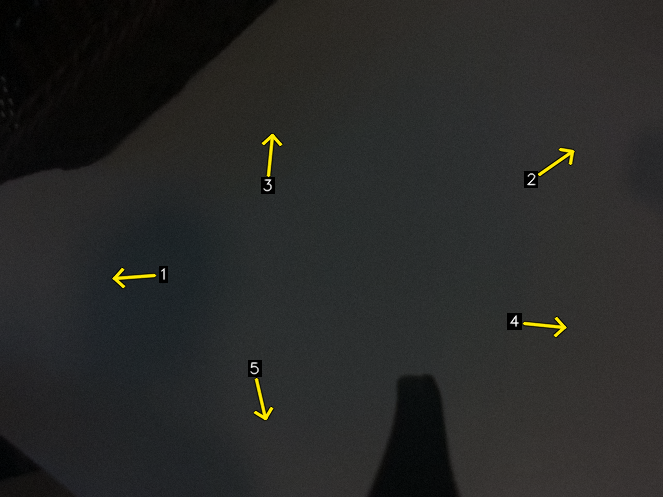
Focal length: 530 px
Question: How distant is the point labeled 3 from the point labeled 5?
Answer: 18.4 centimetres.

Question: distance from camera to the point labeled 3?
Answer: 36.0 centimetres.

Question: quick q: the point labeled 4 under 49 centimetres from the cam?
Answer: Yep.

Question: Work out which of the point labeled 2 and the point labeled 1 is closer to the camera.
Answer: The point labeled 2.

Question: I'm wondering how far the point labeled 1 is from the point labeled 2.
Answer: 31.5 centimetres.

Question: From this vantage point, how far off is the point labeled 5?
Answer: 33.1 centimetres.

